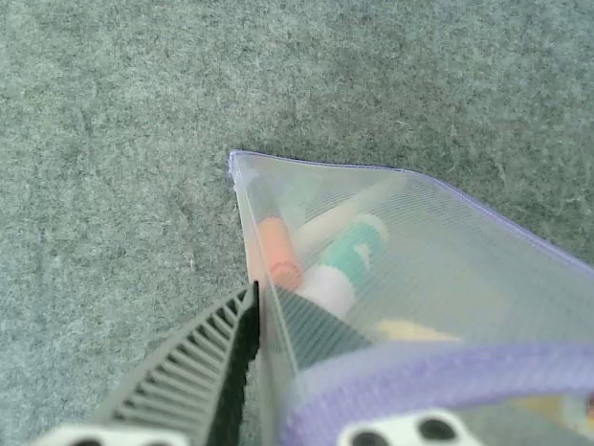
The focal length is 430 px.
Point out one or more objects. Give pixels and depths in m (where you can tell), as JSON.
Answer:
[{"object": "pouch", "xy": [441, 263], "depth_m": 0.225}, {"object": "orange marker", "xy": [276, 247]}, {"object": "pale stick", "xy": [345, 212], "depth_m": 0.237}]

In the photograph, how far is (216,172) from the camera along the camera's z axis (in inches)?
10.43

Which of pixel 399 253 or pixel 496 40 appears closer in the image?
pixel 399 253

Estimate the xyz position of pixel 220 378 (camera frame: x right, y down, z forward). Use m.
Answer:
(-0.016, 0.032, 0.090)

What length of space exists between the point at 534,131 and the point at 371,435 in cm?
28.3

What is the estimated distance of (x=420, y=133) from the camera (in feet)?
0.926

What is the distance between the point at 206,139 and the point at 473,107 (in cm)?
17.5

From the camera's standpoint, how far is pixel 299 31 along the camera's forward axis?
272 millimetres

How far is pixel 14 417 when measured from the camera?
25.2 cm

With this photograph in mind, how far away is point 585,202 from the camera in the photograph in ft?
0.973

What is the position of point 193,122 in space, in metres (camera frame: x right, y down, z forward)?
(-0.063, -0.061, 0.263)

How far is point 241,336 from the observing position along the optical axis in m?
0.110

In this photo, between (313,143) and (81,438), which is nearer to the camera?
(81,438)

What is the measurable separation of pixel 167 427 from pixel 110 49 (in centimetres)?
24.4

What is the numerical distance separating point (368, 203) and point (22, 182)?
0.656 feet

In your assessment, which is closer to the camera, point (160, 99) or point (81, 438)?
point (81, 438)

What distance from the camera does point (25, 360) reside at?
0.252 metres

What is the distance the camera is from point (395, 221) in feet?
0.791
